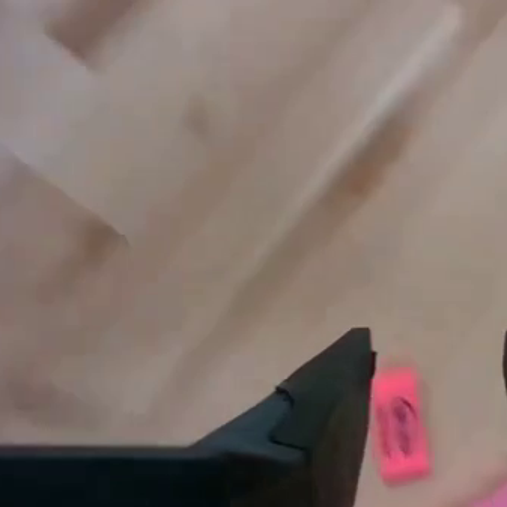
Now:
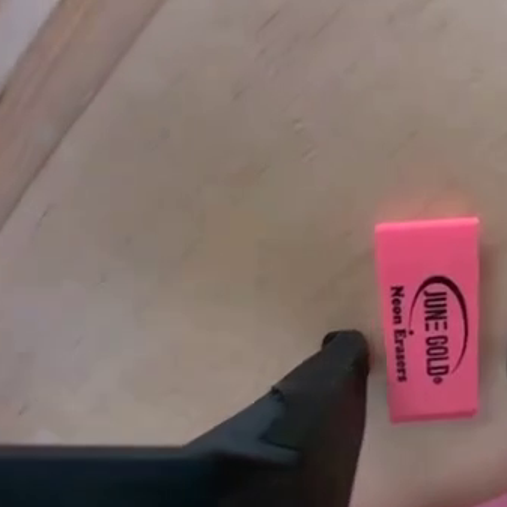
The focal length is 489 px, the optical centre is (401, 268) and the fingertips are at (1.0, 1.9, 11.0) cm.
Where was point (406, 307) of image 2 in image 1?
[385, 415]
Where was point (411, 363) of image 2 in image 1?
[391, 445]
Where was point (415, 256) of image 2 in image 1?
[388, 388]
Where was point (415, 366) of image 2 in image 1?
[393, 447]
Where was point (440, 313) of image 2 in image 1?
[402, 417]
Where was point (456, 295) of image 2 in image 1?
[410, 408]
